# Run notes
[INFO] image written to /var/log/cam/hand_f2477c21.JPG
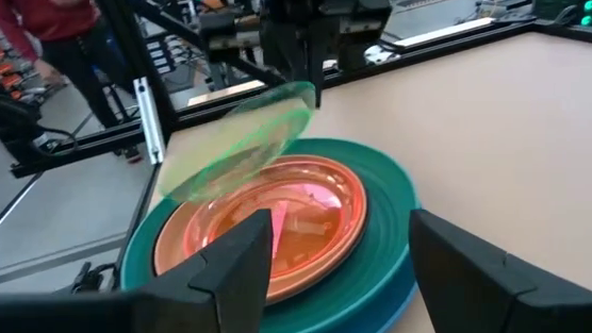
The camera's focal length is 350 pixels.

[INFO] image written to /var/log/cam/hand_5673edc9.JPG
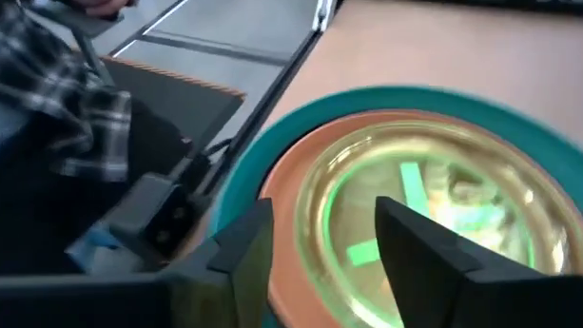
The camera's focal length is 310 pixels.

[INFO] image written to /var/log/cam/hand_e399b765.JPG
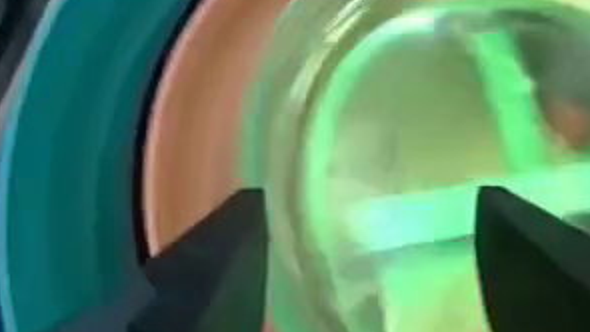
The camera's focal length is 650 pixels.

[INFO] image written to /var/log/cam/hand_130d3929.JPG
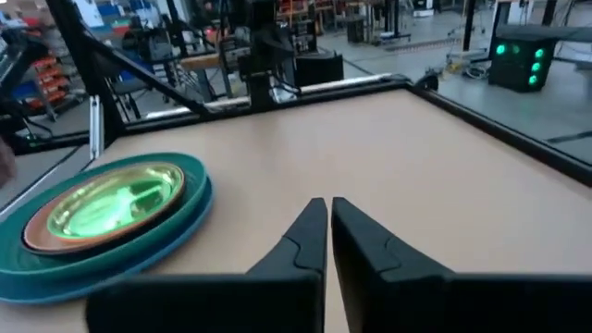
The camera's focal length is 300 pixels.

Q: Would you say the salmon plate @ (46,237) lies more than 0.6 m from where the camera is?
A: No.
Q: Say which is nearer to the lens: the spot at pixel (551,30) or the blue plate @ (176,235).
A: The blue plate @ (176,235).
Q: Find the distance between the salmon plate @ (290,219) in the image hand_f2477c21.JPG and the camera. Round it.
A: 0.30 m.
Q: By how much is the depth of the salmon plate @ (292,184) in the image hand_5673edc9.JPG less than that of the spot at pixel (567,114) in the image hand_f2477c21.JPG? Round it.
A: 0.20 m.
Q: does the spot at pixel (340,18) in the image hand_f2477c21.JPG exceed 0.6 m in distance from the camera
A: No.
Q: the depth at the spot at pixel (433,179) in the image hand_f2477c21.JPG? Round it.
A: 0.35 m.
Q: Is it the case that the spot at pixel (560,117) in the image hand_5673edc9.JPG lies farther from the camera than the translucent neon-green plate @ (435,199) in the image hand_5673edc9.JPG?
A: Yes.
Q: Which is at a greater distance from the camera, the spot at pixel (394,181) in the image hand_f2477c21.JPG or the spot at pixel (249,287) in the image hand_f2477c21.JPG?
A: The spot at pixel (394,181) in the image hand_f2477c21.JPG.
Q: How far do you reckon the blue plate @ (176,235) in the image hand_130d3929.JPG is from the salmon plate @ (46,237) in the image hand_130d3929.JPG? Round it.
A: 0.15 m.
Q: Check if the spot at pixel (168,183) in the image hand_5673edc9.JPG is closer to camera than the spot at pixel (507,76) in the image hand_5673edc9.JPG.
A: Yes.
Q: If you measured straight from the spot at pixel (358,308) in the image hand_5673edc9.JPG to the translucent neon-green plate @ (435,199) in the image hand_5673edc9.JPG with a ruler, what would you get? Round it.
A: 0.09 m.
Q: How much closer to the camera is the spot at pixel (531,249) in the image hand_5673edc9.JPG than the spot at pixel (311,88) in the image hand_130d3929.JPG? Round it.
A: 0.64 m.
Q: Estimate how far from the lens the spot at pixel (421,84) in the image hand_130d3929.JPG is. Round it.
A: 0.72 m.
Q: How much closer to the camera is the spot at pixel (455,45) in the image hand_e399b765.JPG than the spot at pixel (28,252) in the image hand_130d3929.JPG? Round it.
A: 0.17 m.
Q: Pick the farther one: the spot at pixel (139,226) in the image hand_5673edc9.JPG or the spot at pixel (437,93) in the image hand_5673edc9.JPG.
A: The spot at pixel (437,93) in the image hand_5673edc9.JPG.
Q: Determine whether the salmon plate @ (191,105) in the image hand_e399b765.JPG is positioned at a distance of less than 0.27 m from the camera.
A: Yes.
